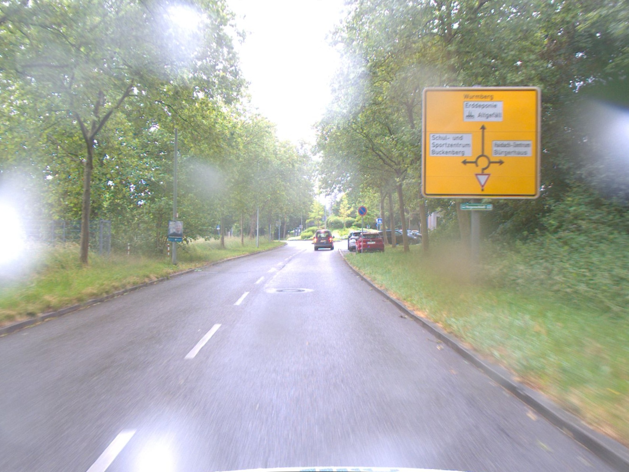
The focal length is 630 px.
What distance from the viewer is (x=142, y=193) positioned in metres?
36.4

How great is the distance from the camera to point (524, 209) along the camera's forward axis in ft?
79.9

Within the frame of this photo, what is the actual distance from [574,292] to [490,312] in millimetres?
2172

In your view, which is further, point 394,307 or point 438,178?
point 438,178

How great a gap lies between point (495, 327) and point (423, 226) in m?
7.05

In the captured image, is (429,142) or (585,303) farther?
(429,142)

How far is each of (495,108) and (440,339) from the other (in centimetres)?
783

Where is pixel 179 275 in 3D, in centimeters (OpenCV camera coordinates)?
(-516, 145, 2424)

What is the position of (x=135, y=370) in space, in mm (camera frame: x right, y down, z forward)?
(-2031, 1461, 7231)

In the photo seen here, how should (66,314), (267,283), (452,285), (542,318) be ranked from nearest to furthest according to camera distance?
1. (542,318)
2. (66,314)
3. (452,285)
4. (267,283)

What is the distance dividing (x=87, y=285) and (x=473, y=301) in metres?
9.36

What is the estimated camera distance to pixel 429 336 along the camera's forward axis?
9.35 m

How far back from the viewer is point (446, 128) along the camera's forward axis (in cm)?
1514

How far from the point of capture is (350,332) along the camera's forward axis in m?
9.97

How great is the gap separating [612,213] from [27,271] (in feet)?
54.0

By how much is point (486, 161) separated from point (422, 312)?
5152 millimetres

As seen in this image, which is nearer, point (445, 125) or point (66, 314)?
point (66, 314)

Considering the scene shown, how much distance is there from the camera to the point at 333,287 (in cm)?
1765

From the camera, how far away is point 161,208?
3049 centimetres

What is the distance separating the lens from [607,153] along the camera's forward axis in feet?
61.1

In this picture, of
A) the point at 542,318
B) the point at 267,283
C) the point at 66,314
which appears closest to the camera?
the point at 542,318

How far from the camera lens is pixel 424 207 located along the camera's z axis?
599 inches

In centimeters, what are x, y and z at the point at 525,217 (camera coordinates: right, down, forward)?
(808, -69, 2423)
